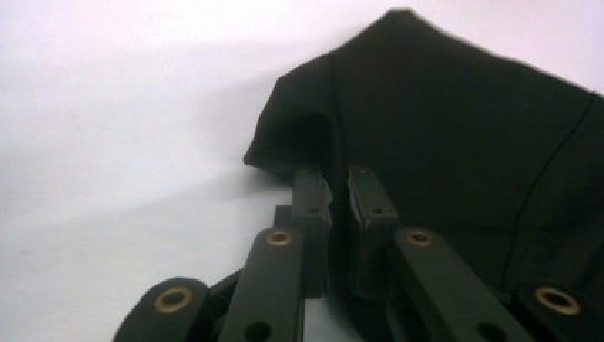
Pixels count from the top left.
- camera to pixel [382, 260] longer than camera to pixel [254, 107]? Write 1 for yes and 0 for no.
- 0
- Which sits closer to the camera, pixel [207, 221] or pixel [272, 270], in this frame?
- pixel [272, 270]
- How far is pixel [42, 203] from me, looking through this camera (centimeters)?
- ~9.3 cm
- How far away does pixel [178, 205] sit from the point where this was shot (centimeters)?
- ~10.4 cm
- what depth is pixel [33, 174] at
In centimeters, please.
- ~9.6 cm
